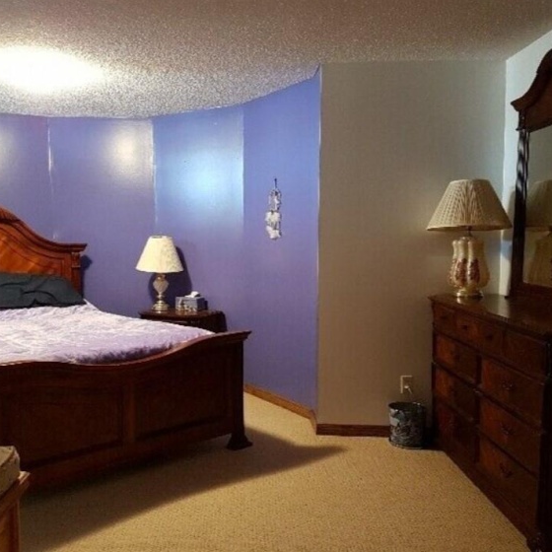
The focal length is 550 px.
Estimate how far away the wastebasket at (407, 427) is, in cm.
315.6
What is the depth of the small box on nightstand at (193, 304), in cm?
457.4
